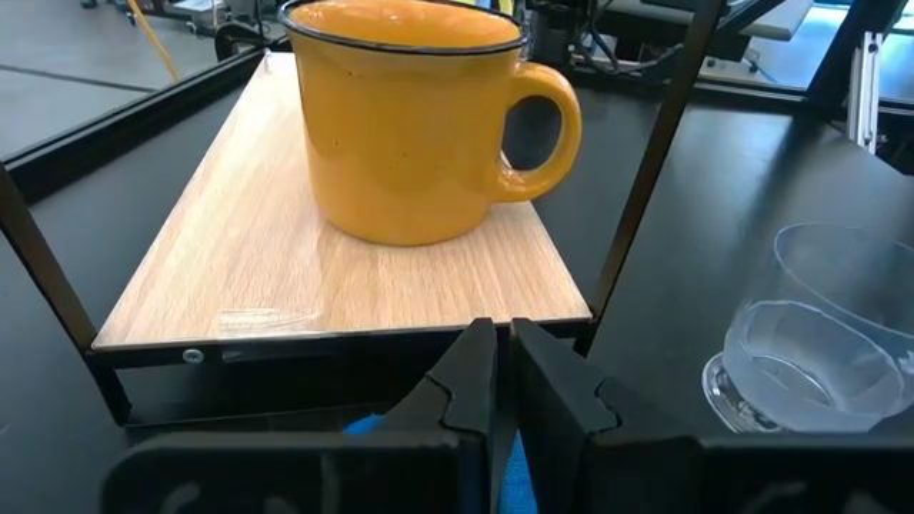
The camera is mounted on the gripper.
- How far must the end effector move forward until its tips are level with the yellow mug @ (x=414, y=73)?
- Around 89 mm.
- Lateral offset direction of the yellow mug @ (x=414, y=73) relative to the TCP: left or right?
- Left.
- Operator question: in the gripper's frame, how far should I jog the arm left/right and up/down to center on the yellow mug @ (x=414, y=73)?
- Left 28 mm / up 63 mm.
